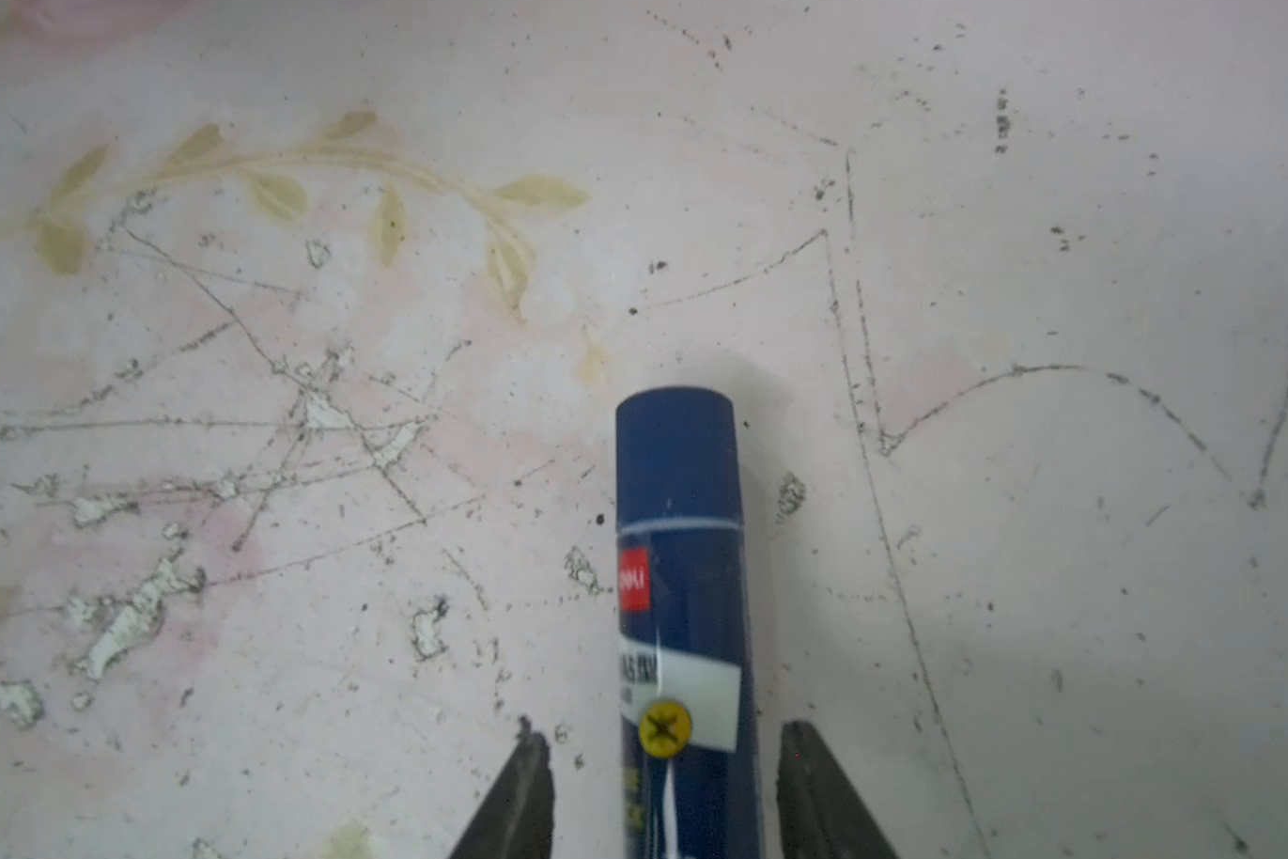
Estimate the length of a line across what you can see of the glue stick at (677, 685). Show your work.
Physical span ≈ 2.4 cm
Endpoints: (619, 690), (752, 679)
Span in the image = √((752 - 619)² + (690 - 679)²) = 133 px
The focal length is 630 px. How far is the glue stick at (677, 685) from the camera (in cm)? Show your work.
Distance from the camera = focal length · physical span / span in the image = 630 · 2.4 / 133 = 11.4 cm
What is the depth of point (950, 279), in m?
0.154
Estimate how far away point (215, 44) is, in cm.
23.0
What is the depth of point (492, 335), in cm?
17.0
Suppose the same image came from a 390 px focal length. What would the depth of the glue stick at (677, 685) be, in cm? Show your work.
Distance from the camera = focal length · physical span / span in the image = 390 · 2.4 / 133 = 7.0 cm
